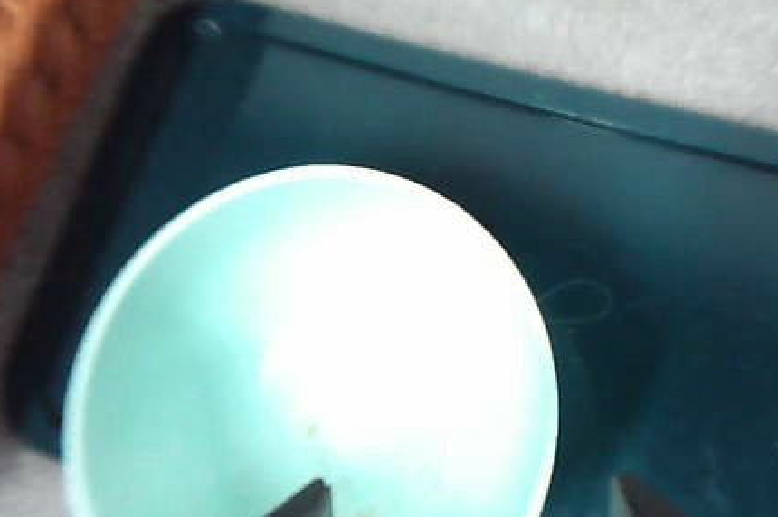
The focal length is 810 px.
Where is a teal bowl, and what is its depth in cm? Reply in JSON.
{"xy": [326, 324], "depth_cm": 24.8}
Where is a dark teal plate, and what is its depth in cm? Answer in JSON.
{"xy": [751, 291], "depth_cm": 22.9}
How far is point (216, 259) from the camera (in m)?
0.22
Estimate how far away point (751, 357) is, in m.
0.23
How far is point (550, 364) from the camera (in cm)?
18.0
